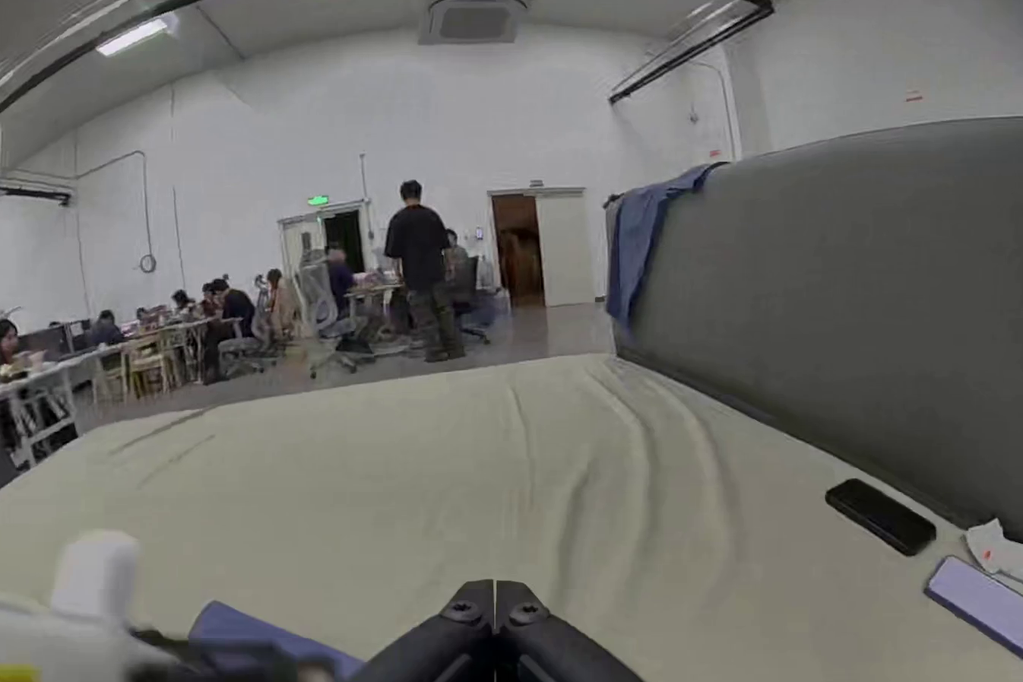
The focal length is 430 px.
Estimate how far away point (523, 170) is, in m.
6.708
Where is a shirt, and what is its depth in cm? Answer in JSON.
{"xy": [413, 234], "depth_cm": 351.4}
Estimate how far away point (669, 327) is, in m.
1.026
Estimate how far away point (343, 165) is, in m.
6.208
